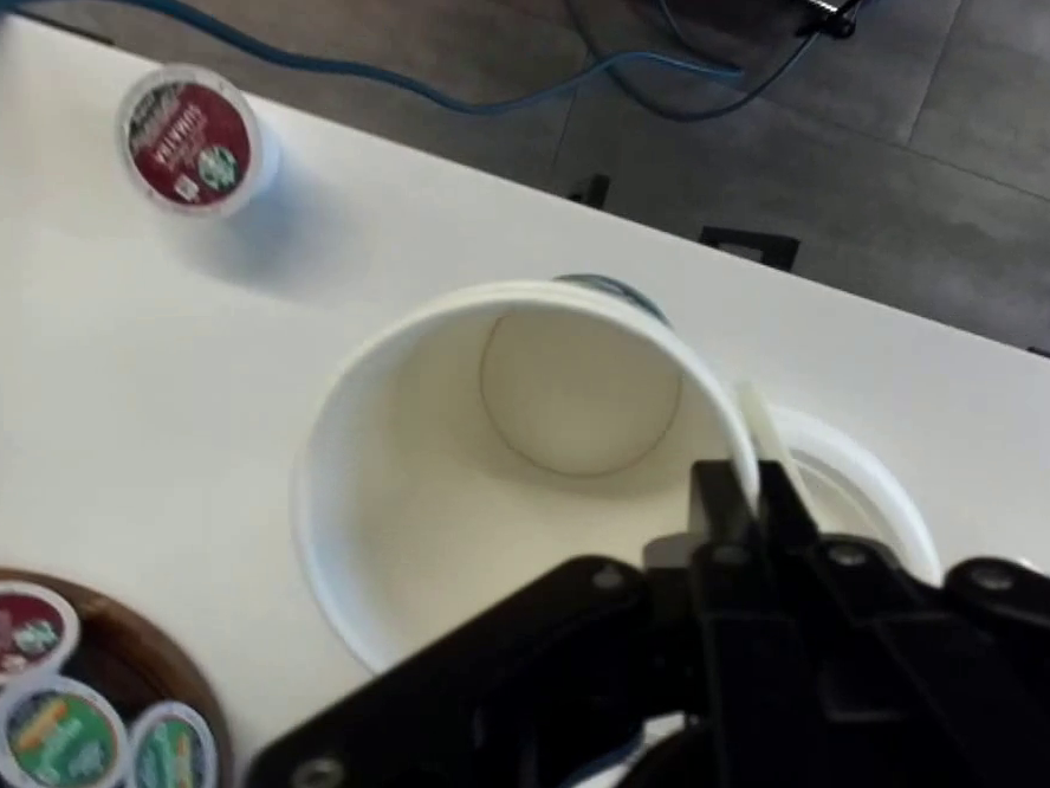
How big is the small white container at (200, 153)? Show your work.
Physical size ≈ 4.9 cm
Edge pixels: (134, 186), (247, 101)
Size in the image = √((247 − 134)² + (186 − 101)²) = 141 px
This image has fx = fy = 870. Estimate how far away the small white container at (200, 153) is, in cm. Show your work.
Distance = focal length × physical size ÷ size in the image = 870 × 4.9 ÷ 141 = 30.2 cm
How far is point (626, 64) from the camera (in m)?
1.16
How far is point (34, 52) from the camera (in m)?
0.33
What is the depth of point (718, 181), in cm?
119.6
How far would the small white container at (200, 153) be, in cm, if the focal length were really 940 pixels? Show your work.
Distance = focal length × physical size ÷ size in the image = 940 × 4.9 ÷ 141 = 32.7 cm
